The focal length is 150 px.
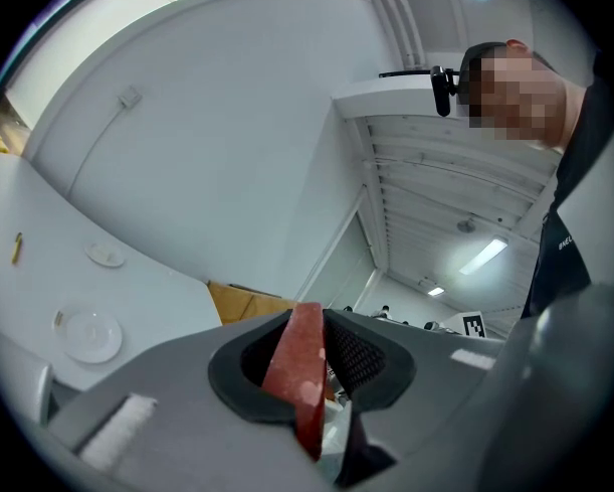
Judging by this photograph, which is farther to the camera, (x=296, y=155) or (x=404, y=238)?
(x=404, y=238)

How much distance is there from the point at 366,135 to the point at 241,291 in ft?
6.04

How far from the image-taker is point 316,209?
4.512 ft

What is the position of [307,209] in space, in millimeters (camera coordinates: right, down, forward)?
(0, -314, 1290)

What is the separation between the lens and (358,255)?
10.457ft

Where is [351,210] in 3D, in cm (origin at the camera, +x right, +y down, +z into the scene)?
(55.4, -44.0, 182.8)

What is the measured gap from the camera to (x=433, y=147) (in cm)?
102.1

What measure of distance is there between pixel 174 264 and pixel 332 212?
1.42 m

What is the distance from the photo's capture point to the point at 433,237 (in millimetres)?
2153

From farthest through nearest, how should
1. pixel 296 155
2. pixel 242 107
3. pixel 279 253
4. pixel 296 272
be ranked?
1. pixel 296 272
2. pixel 279 253
3. pixel 296 155
4. pixel 242 107

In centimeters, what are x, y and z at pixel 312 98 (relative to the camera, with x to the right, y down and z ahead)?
(3.6, -109.4, 84.4)

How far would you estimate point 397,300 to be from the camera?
4401mm

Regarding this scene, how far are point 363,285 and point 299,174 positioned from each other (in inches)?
167.31

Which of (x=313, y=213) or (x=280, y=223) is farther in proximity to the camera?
(x=313, y=213)

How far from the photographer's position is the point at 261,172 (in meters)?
0.87

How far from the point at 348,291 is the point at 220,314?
10.743 feet

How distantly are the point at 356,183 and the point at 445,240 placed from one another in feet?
6.08

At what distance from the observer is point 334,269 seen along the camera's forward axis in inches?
102.59

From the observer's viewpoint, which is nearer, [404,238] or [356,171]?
[356,171]

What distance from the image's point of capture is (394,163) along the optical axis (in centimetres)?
148.6

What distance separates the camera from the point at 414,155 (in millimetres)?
1251

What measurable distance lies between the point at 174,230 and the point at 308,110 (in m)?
1.17

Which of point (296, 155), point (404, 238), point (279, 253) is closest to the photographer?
point (296, 155)
